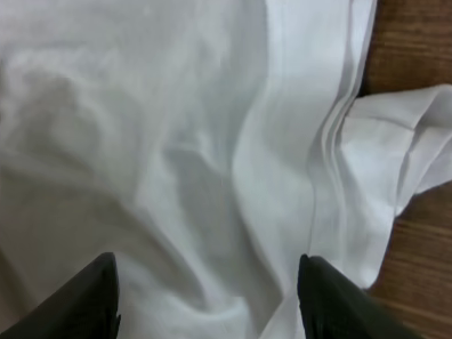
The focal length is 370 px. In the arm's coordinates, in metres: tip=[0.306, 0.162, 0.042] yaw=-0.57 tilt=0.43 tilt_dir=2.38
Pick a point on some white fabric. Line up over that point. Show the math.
White fabric: pixel (166, 140)
Where the gripper would land: (278, 179)
Gap right in the image ~ -0.051 m
Gap up in the image ~ 0.008 m
Image right, in the arm's axes = (cos(yaw), sin(yaw)) = (cos(-0.57), sin(-0.57)) = (0.842, -0.540)
Image up, in the arm's axes = (-sin(yaw), cos(yaw)) = (0.540, 0.842)
Move = gap right * image right + gap up * image up = -0.051 * (0.842, -0.540) + 0.008 * (0.540, 0.842) = (-0.039, 0.034) m
Target = tip + move = (0.306, 0.162) + (-0.039, 0.034) = (0.267, 0.196) m
Length of the move = sqrt((-0.039)**2 + 0.034**2) = 0.052 m
Lined up to begin with (within 0.02 m)? 0.052 >= 0.02, so no
